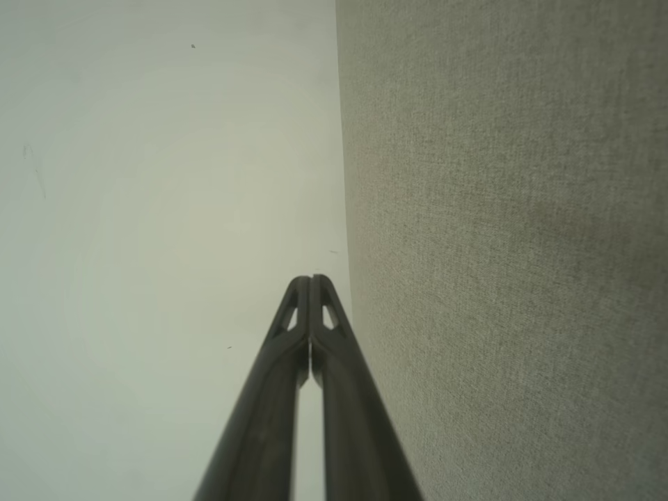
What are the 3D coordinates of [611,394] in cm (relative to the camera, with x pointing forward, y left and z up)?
(11.7, -9.5, -4.9)

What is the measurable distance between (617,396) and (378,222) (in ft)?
0.699

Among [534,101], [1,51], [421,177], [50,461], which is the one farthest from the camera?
[50,461]

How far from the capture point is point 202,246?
0.558 m

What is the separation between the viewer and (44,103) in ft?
1.470

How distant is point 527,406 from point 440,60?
6.88 inches

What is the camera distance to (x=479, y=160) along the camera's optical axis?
6.26 inches

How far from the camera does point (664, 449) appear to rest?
103 millimetres

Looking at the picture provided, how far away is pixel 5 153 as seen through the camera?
45.1 centimetres

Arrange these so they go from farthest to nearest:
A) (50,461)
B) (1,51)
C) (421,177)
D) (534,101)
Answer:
(50,461)
(1,51)
(421,177)
(534,101)

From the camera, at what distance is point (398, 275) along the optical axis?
0.908 ft

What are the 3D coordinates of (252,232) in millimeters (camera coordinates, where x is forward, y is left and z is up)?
(570, 136, 30)

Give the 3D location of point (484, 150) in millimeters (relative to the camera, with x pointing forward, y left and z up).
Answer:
(154, -67, 45)

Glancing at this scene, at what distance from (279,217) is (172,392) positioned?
1.273ft

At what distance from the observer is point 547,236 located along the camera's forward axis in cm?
13.2

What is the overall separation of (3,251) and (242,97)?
0.436 m

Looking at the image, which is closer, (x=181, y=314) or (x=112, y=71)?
(x=112, y=71)

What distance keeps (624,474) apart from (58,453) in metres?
0.854

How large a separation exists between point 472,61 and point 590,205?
0.274ft

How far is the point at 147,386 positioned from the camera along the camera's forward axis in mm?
612

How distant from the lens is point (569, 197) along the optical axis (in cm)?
11.8

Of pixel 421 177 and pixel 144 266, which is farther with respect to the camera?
pixel 144 266

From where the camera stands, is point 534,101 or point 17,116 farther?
point 17,116
